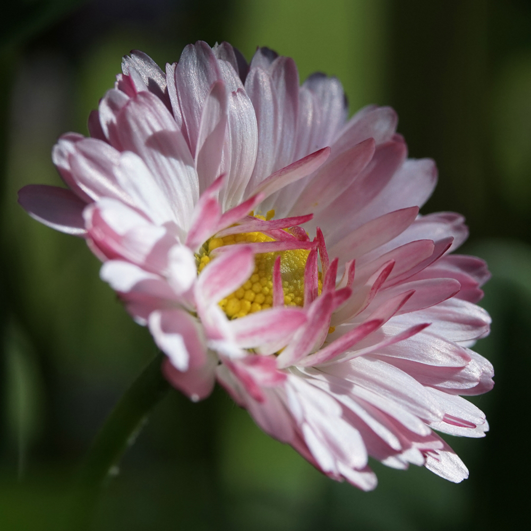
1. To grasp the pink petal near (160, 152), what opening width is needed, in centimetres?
0.4 cm
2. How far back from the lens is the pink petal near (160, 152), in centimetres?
7.2 cm
